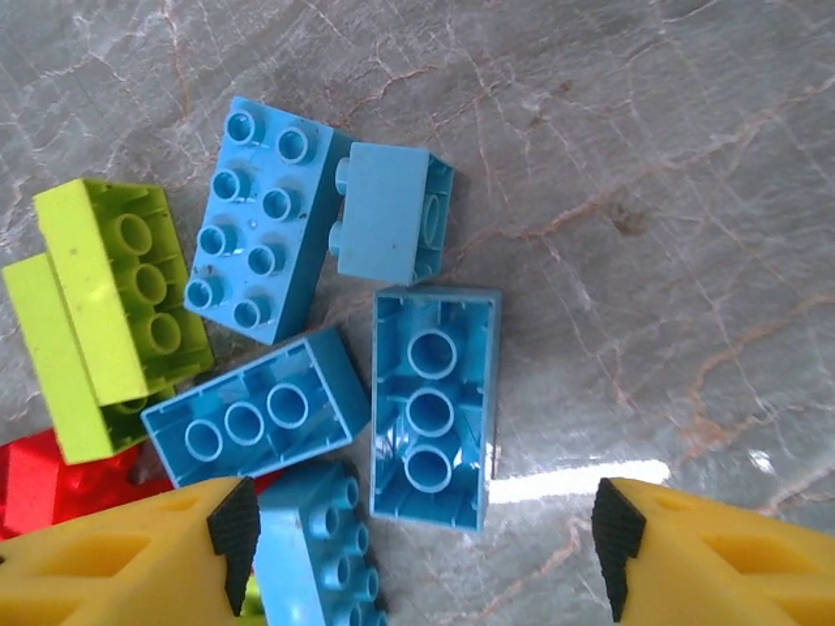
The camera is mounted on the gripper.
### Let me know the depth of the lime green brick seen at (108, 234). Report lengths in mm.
146 millimeters

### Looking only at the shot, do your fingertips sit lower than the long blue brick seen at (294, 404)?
yes

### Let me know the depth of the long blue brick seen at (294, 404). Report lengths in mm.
150 millimeters

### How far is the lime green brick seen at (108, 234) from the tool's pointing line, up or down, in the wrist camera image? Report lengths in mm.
up: 28 millimeters

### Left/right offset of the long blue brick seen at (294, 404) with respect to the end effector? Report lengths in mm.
left: 38 millimeters

